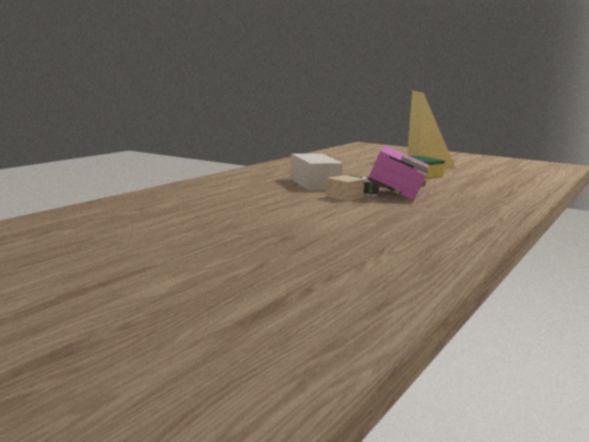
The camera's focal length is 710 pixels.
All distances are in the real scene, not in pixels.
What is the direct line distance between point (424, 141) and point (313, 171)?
13.2 inches
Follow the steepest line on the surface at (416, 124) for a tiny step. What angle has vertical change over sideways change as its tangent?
90°
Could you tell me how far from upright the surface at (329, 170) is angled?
0°
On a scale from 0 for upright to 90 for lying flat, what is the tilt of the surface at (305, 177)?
0°
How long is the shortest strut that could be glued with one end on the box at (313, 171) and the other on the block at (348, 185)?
1.1 inches
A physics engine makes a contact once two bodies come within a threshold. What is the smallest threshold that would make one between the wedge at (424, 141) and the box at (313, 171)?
9.4 inches
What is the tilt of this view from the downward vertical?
77°
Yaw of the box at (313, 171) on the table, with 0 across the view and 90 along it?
74°
